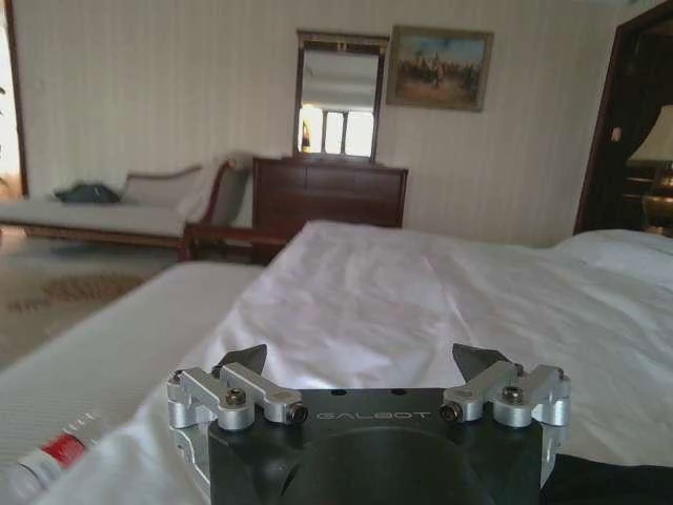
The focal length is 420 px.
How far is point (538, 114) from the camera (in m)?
3.383
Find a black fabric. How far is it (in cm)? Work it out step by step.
Position in the image: (82, 194)
Endpoints: (55, 193), (116, 193)
Size in the image = 116 - 55 = 61 px
Actual size ≈ 46.8 cm
Depth = focal length * actual size / size in the image = 420 * 46.8 / 61 = 322.2 cm
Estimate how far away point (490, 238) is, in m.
3.611
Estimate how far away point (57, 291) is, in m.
2.410
